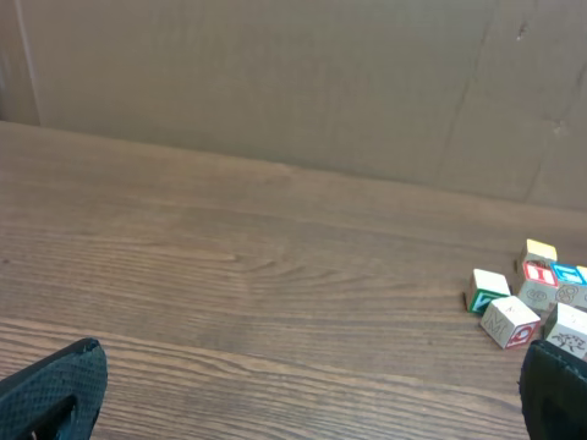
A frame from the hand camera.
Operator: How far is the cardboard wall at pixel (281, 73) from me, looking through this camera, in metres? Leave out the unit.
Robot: 0.562
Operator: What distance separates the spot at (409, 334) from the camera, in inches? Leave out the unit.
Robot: 13.3
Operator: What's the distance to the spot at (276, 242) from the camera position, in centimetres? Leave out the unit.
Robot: 43.4
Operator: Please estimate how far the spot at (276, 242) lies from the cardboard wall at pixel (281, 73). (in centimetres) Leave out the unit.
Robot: 26.4
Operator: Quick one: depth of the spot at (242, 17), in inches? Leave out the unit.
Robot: 21.0
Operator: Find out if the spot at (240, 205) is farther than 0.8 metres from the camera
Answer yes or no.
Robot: no
